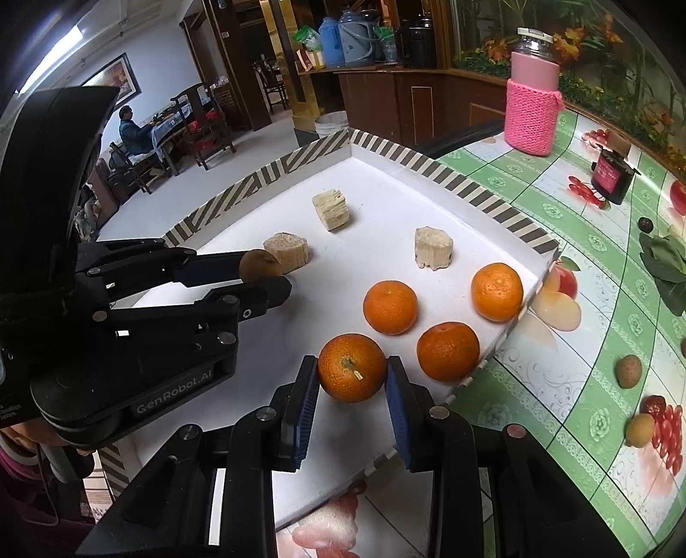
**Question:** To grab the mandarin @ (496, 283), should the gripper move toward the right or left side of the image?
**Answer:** right

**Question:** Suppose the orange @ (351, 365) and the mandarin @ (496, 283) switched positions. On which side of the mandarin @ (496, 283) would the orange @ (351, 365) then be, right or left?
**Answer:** right

